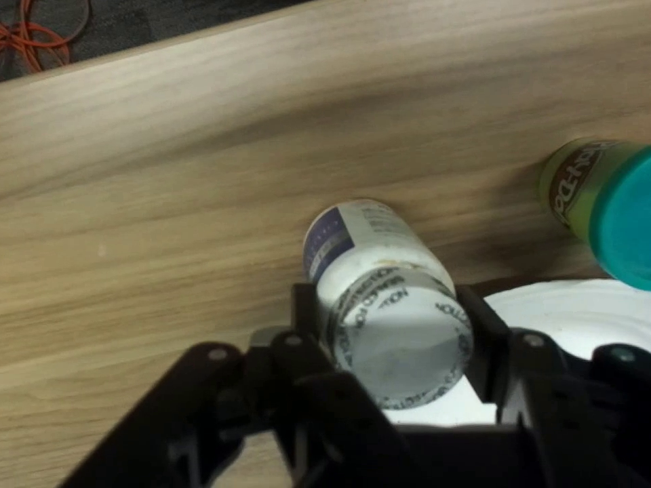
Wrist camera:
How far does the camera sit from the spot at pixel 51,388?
Approximately 0.23 metres

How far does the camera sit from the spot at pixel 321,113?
Approximately 0.20 metres

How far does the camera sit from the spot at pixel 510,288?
Approximately 0.23 metres

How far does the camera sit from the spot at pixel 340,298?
Approximately 0.14 metres

